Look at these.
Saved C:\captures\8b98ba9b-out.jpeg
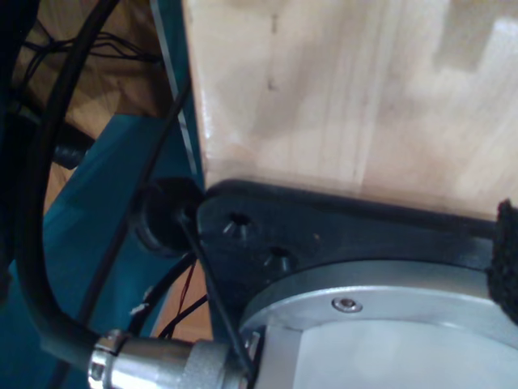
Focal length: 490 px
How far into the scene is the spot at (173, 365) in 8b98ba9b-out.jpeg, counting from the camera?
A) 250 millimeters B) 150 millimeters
B

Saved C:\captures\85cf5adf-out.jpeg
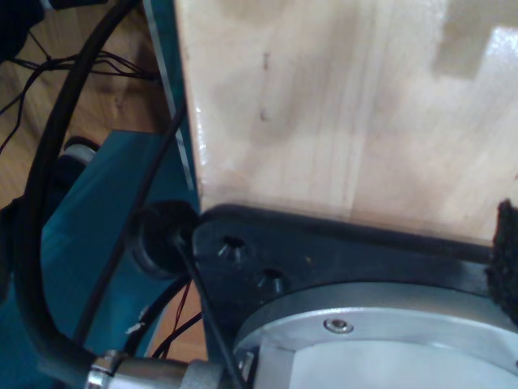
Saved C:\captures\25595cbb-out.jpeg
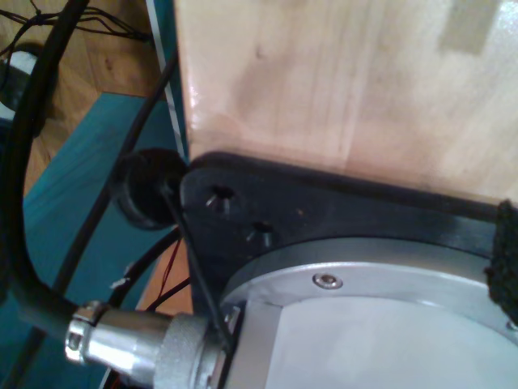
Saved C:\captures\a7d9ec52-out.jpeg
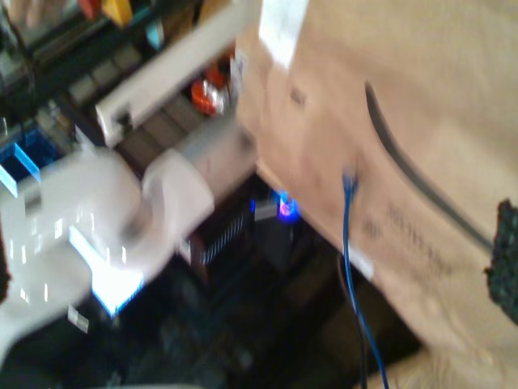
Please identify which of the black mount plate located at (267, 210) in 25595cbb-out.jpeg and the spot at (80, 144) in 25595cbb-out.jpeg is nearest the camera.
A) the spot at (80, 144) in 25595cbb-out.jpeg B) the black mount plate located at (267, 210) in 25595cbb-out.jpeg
B

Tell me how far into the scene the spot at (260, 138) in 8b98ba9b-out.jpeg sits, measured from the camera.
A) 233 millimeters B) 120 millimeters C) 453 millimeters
B

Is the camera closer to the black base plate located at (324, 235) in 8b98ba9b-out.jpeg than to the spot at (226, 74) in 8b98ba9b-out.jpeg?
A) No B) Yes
A

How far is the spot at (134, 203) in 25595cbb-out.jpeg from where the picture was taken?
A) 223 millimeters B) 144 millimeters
B

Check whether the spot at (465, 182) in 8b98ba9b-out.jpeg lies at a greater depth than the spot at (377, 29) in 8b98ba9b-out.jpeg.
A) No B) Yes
B

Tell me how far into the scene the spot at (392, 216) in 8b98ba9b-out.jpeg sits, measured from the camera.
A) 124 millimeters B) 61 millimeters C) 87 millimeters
A

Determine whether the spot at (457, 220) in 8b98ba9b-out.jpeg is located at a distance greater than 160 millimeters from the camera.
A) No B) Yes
A

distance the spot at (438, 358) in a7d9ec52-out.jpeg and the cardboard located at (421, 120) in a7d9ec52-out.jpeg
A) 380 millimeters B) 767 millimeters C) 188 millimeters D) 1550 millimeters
A

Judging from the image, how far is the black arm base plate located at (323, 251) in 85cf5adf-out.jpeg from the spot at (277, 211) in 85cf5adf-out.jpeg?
17 millimeters

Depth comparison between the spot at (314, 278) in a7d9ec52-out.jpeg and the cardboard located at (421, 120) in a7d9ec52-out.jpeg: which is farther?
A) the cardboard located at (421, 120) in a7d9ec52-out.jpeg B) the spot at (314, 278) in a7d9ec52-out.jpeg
B

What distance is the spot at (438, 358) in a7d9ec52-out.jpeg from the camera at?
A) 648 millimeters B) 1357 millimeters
A

